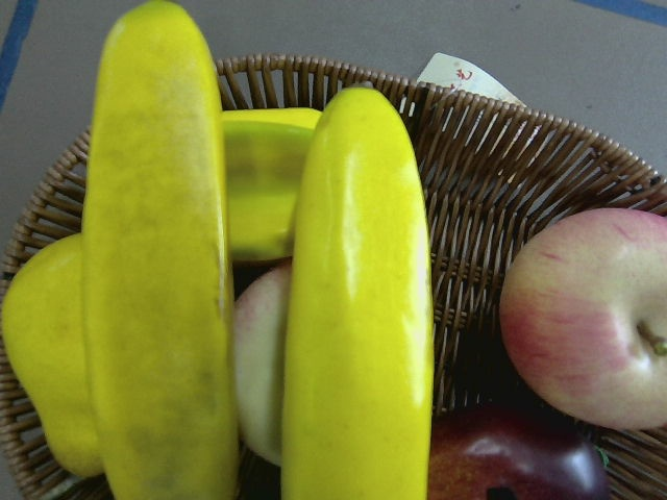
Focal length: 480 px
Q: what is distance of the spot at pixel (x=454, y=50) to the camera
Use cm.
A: 25.0 cm.
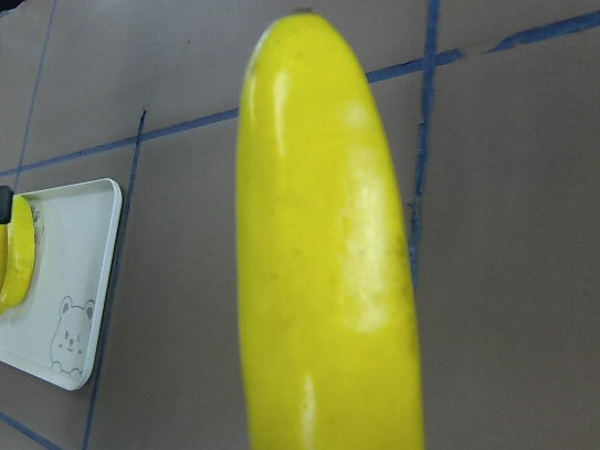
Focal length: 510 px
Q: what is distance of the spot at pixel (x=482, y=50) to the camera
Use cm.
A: 36.1 cm.
